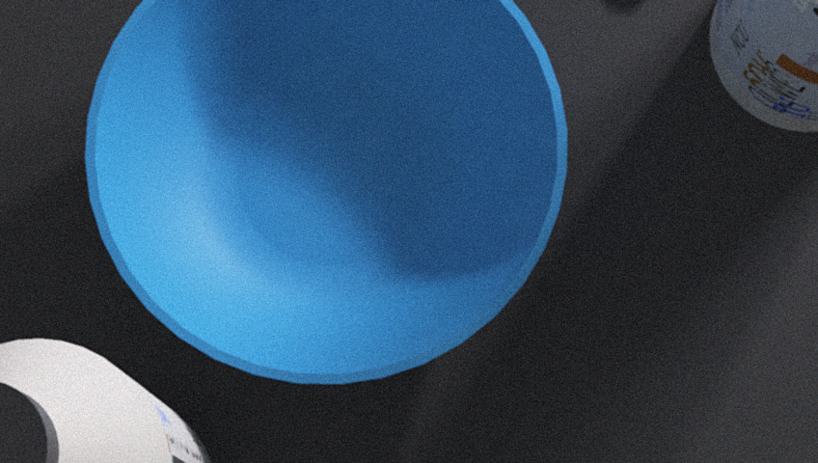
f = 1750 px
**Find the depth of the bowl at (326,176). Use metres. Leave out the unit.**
0.57

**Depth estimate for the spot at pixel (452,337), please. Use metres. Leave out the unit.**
0.52

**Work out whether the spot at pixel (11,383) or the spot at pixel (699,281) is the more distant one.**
spot at pixel (699,281)

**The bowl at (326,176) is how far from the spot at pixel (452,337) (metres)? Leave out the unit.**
0.08

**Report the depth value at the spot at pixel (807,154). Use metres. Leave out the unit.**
0.57

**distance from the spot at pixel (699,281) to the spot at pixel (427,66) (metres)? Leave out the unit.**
0.11

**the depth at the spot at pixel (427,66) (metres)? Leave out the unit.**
0.57

